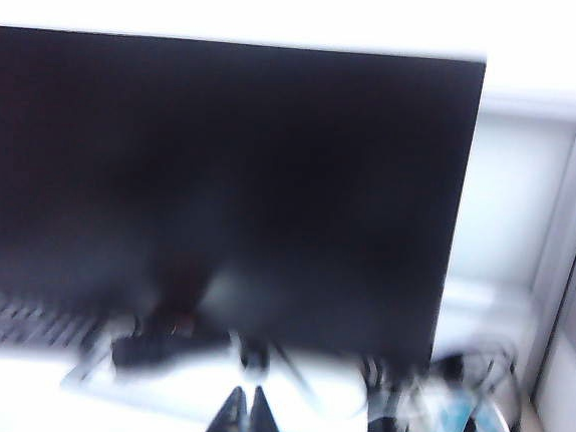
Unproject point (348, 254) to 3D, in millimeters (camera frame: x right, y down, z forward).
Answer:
(61, 38, 455)

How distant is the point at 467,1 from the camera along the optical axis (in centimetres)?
51.1

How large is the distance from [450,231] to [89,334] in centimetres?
47.7

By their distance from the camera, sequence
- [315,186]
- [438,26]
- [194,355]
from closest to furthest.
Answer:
[315,186], [438,26], [194,355]

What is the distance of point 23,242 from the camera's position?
1.761ft

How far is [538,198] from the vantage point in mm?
594

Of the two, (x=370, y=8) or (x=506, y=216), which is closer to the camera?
(x=370, y=8)

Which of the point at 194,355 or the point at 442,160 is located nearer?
the point at 442,160

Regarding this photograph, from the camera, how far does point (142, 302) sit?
0.529 meters

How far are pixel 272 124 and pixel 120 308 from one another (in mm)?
288

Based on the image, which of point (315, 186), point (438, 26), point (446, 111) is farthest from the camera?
point (438, 26)

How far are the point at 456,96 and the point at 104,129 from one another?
33.8cm

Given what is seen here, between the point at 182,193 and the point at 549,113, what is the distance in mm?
435

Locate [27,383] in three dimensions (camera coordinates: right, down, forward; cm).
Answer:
(-31.1, 20.0, 54.8)

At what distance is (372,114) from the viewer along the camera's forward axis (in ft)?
1.335

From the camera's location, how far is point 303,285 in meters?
0.478

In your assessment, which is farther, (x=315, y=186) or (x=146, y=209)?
(x=146, y=209)

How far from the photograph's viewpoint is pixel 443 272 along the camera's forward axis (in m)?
0.442

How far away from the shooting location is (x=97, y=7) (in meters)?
0.570

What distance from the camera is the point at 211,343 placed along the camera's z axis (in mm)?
608

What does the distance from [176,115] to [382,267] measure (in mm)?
252

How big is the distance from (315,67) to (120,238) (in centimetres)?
27.9

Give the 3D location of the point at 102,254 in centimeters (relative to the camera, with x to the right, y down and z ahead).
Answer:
(-20.9, 4.3, 51.8)
